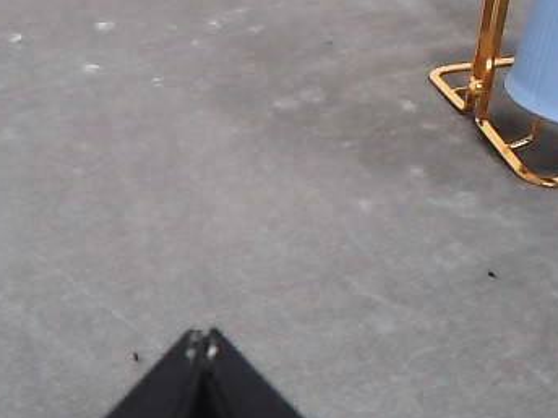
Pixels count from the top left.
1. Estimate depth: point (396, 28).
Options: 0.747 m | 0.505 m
0.505 m
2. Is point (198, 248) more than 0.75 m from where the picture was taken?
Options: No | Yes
No
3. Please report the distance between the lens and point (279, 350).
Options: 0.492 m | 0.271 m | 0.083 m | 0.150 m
0.271 m
